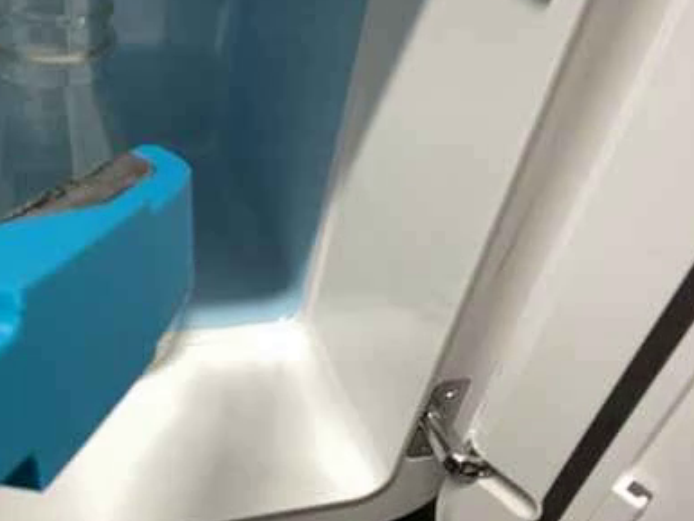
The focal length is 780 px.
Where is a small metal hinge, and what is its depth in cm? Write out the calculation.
Position in the image: (435, 437)
Endpoints: (432, 392), (453, 476)
Size in pixels = sqrt((453 - 432)^2 + (476 - 392)^2) = 87 px
Real size ≈ 2.4 cm
Distance from the camera = focal length * real size / size in pixels = 780 * 2.4 / 87 = 21.5 cm
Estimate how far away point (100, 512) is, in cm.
22.9
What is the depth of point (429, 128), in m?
0.204
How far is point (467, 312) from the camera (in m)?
0.203
